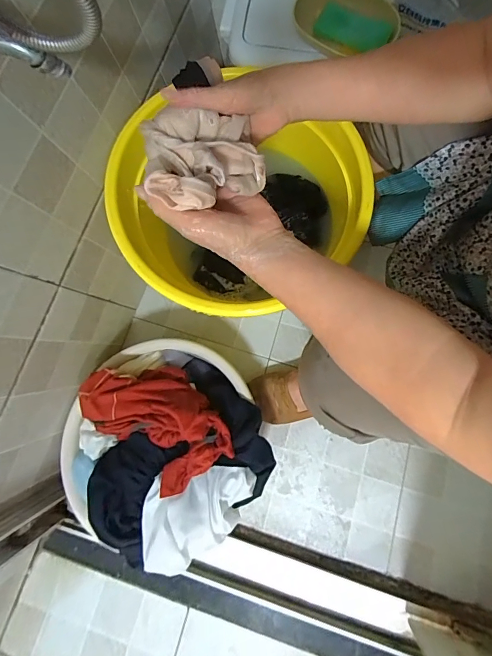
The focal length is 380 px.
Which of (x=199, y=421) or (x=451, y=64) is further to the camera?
(x=199, y=421)

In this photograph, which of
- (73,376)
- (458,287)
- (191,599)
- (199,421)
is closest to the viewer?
(458,287)

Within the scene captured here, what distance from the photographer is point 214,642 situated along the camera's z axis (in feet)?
2.483

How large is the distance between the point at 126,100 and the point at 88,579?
31.52 inches

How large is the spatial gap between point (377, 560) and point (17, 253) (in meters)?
0.763

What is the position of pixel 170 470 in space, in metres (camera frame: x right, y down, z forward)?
(-0.107, 0.192, 0.627)

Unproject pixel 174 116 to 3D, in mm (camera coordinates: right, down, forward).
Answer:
(-64, -193, 309)

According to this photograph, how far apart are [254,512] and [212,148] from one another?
0.673 m

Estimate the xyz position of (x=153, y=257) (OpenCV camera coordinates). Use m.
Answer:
(-0.148, -0.124, 0.610)

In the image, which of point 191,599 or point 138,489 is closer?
point 138,489

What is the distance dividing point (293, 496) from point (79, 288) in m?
0.533

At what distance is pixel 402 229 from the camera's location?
1.515ft

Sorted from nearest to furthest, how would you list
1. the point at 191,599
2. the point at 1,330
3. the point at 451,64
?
the point at 451,64 → the point at 1,330 → the point at 191,599

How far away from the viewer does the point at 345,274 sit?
313 mm

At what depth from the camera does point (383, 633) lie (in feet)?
2.375

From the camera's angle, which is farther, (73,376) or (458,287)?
(73,376)

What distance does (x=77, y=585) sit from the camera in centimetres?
78.3

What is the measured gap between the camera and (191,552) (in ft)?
2.072

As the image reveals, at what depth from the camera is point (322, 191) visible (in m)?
0.641

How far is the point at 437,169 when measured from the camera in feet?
1.323

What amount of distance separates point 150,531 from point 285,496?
26.8cm

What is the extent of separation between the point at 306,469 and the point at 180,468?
0.894ft

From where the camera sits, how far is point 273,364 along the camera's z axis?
2.609 ft
